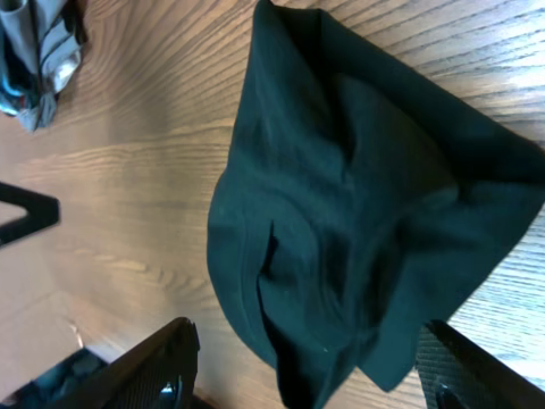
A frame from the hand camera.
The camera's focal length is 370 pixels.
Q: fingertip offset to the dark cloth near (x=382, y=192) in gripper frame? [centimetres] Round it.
3 centimetres to the right, 0 centimetres up, 9 centimetres forward.
